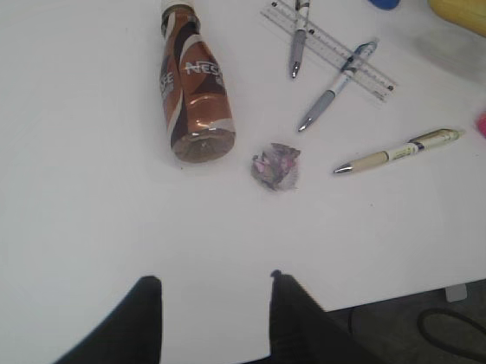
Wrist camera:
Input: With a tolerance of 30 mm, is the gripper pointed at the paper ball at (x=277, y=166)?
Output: no
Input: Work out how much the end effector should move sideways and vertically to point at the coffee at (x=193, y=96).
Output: left by 17 mm, up by 22 mm
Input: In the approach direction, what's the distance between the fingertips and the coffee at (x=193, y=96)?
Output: approximately 253 mm
